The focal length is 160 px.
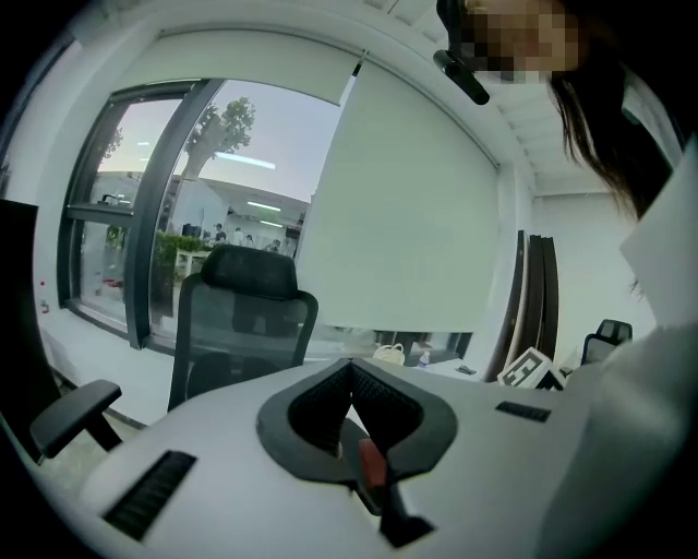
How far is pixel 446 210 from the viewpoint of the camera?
100.9 cm

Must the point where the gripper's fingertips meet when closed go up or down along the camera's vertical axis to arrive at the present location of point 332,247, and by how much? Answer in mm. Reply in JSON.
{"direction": "up", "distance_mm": 194}

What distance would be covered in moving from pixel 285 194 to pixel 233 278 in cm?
44.1

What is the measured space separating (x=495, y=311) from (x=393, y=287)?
1.277 m

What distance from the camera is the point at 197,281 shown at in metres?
0.474

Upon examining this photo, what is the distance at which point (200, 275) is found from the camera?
0.479 metres

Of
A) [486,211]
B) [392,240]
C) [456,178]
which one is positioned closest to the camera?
[392,240]

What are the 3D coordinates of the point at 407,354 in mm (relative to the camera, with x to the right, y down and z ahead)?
(432, 580, 1136)

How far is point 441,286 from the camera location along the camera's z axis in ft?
3.474

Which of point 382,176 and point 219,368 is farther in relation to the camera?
point 382,176

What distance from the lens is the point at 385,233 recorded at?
0.851 metres

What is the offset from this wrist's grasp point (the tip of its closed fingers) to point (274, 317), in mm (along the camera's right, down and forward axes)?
(-286, 94, 456)

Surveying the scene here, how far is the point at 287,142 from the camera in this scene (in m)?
0.640

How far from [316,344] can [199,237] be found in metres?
0.974

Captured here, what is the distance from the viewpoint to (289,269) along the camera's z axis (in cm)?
59.2

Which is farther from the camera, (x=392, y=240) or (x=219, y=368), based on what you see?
(x=392, y=240)

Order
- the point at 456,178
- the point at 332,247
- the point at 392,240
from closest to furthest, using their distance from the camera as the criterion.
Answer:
the point at 332,247, the point at 392,240, the point at 456,178

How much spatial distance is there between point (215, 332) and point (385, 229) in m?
0.878

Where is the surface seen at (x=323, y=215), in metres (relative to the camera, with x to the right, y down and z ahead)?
(-0.123, -0.286, 0.731)

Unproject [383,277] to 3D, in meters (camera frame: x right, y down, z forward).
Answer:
(0.180, 0.003, 0.875)

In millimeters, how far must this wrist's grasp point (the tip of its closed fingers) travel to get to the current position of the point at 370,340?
1228

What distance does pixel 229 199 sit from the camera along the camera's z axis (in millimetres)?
636

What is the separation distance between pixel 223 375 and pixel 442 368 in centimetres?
156.7

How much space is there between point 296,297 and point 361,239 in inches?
16.61

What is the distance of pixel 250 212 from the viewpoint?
66.7 cm

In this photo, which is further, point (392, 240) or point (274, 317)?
point (392, 240)

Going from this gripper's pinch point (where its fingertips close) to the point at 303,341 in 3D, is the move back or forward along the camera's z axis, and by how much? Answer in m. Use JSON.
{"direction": "forward", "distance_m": 0.469}
